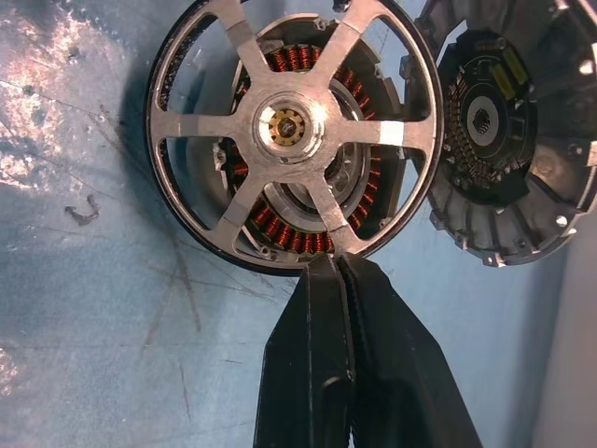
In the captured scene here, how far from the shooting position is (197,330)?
16.0cm

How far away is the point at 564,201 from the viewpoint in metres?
0.10

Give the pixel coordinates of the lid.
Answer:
(500,139)

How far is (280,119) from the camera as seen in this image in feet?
0.33

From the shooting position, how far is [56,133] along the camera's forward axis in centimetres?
11.8

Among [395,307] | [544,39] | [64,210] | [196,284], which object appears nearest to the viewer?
[395,307]

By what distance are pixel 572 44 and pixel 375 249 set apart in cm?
7.2

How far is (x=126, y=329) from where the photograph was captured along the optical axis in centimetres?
14.1

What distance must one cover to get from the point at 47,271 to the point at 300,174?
92 mm

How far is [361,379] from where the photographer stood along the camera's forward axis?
0.06 m

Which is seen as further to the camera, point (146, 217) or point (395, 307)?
point (146, 217)

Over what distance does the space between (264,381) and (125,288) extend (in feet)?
0.32

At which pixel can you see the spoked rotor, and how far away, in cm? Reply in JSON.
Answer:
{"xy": [288, 126], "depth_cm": 10.1}

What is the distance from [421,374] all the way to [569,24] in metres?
0.09

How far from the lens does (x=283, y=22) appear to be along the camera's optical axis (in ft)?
0.37

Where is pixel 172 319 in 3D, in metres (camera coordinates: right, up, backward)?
(-0.051, -0.039, -0.152)

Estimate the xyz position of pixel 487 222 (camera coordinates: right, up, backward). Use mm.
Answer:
(67, 1, -127)

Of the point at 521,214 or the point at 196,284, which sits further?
the point at 196,284

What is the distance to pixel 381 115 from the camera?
0.403 feet
